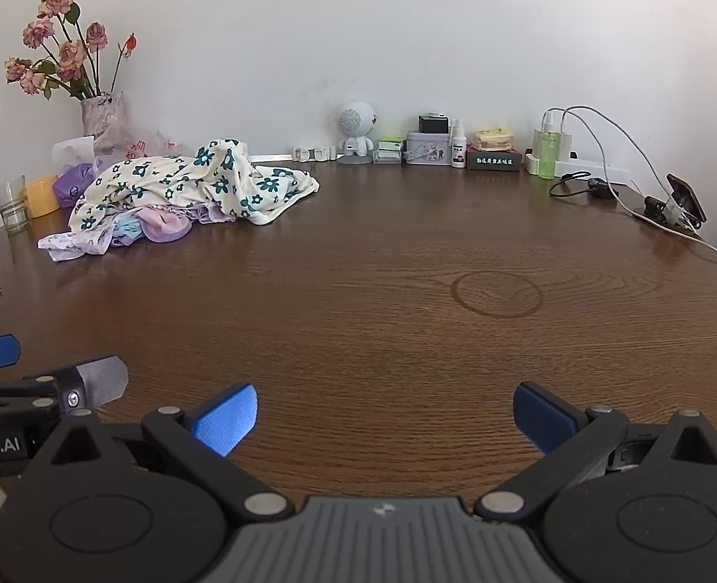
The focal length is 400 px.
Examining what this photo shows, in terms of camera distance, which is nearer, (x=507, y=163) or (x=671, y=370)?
(x=671, y=370)

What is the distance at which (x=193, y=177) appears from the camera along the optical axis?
49.9cm

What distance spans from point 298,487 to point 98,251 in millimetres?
431

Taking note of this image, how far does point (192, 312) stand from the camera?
1.038 feet

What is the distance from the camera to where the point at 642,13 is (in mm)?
555

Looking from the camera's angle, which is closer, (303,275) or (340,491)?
(340,491)

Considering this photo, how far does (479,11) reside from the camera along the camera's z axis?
0.659 metres

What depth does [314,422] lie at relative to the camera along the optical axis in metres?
0.211

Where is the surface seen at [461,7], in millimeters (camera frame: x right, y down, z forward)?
(199, -582, 662)

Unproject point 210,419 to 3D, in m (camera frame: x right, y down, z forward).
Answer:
(-0.039, 0.033, 0.098)

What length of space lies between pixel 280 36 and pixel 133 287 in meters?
0.685

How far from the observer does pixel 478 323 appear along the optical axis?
28.1 centimetres

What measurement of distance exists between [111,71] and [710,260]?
129.0 centimetres

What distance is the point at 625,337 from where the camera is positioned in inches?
9.90

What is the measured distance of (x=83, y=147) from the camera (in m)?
0.665

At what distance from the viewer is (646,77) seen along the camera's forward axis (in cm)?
62.6

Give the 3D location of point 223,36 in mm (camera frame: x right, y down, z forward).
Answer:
(-326, -590, 773)

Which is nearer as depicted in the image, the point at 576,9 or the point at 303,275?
the point at 303,275

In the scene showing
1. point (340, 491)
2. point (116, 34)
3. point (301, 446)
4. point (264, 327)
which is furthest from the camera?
point (116, 34)

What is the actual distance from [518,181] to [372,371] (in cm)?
53.9

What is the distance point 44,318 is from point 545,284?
1.577 ft

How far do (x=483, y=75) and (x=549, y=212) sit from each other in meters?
0.409

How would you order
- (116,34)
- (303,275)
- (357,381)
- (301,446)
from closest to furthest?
1. (301,446)
2. (357,381)
3. (303,275)
4. (116,34)
